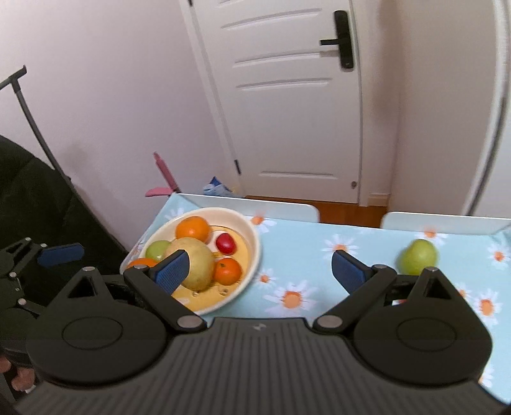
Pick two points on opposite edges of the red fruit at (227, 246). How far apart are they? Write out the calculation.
Physical size ≈ 3.4 cm
Edge pixels: (220, 234), (232, 254)
Size in the image = √((232 − 220)² + (254 − 234)²) = 23 px
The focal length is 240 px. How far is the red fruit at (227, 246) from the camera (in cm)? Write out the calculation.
Distance = focal length × physical size ÷ size in the image = 240 × 3.4 ÷ 23 = 35.5 cm
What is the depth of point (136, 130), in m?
0.84
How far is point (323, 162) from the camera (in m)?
1.30
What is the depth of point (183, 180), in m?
1.16
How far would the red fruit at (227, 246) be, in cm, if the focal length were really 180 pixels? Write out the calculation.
Distance = focal length × physical size ÷ size in the image = 180 × 3.4 ÷ 23 = 26.6 cm
